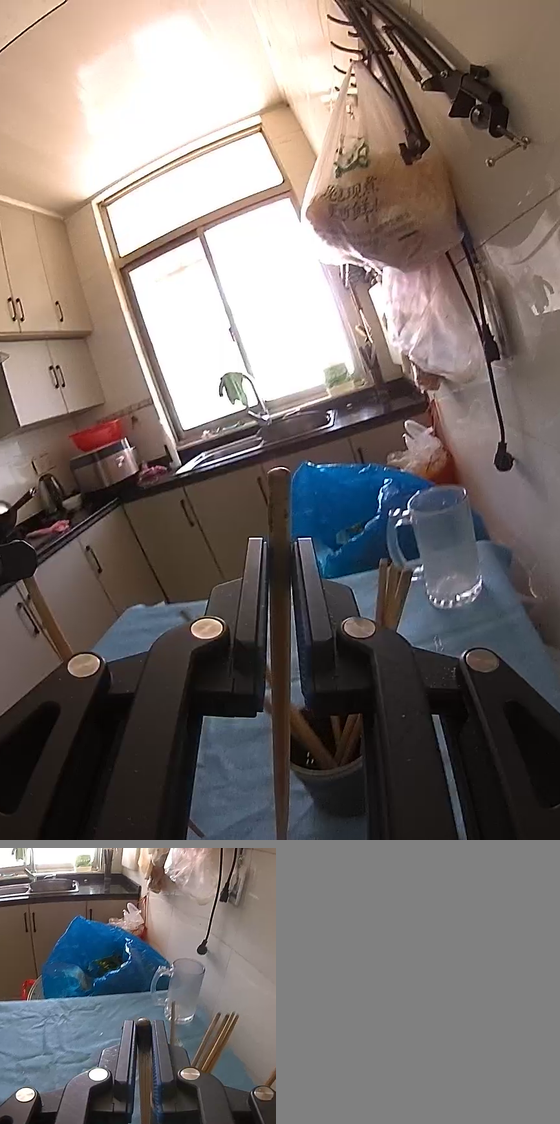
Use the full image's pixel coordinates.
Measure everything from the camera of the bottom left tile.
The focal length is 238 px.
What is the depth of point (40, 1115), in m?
0.063
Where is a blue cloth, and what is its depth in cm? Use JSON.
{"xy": [11, 1048], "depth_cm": 45.2}
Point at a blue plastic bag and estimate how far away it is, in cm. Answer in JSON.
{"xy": [100, 963], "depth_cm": 92.5}
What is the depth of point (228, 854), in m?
0.619
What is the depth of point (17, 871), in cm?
171.7
